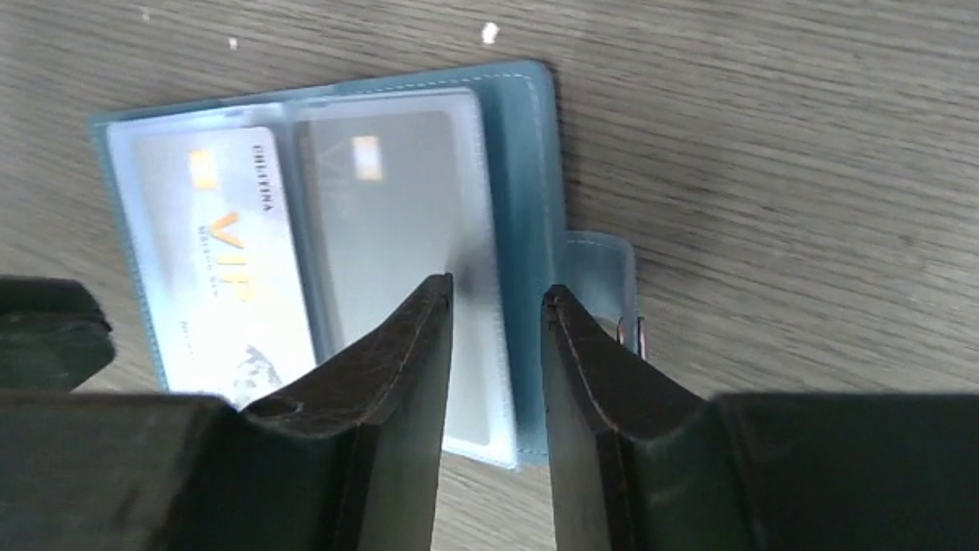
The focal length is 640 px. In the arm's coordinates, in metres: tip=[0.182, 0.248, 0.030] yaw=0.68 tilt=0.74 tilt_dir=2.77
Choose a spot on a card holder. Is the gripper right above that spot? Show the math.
Card holder: at (541, 252)
Going straight down, the gripper lands at: (501, 289)
Offset right in the image ≈ 0.009 m
Offset up in the image ≈ 0.009 m
Image right, in the arm's axes = (cos(yaw), sin(yaw)) = (cos(0.68), sin(0.68)) = (0.778, 0.629)
Image up, in the arm's axes = (-sin(yaw), cos(yaw)) = (-0.629, 0.778)
Move = offset right * image right + offset up * image up = 0.009 * (0.778, 0.629) + 0.009 * (-0.629, 0.778) = (0.001, 0.013) m
Goal = tip + move = (0.182, 0.248) + (0.001, 0.013) = (0.183, 0.261) m
Length of the move = sqrt(0.001^2 + 0.013^2) = 0.013 m
Lined up (within 0.02 m)? 0.013 < 0.02, so yes
